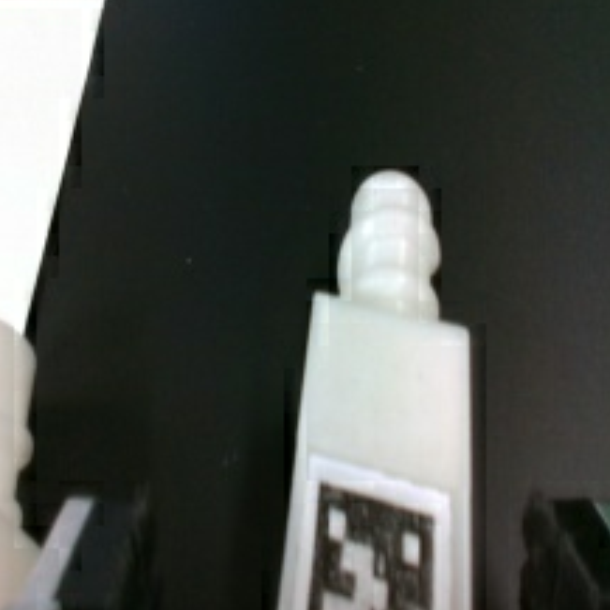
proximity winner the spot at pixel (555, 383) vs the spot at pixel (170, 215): the spot at pixel (555, 383)
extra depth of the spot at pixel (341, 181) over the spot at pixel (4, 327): 36 millimetres
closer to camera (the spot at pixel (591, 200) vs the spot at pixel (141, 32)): the spot at pixel (591, 200)
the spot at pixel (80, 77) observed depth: 160 millimetres
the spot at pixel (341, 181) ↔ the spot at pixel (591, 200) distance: 76 millimetres
